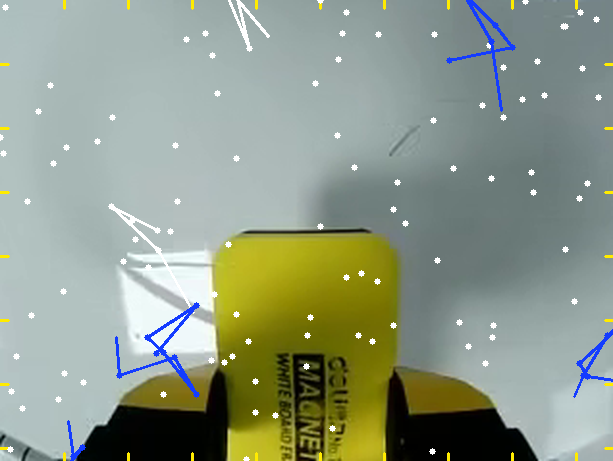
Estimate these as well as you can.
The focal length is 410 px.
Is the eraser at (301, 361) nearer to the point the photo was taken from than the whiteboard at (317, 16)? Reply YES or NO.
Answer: YES
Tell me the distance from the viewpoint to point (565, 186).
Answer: About 0.171 m
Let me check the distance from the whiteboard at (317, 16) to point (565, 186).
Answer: About 0.147 m
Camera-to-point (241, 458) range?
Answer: About 0.099 m
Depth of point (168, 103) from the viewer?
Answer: About 0.179 m
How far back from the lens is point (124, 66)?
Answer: About 0.178 m
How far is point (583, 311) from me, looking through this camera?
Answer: About 0.176 m
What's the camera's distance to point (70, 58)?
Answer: About 0.179 m
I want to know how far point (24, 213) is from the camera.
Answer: About 0.188 m
